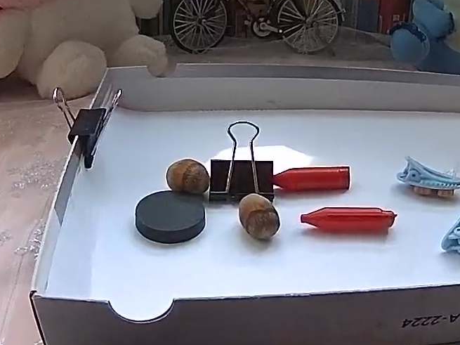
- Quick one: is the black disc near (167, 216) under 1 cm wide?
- nope
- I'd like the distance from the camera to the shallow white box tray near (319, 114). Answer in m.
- approx. 0.360 m
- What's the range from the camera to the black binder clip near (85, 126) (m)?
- approx. 0.260 m
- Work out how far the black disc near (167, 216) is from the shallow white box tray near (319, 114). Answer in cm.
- approx. 16.7 cm
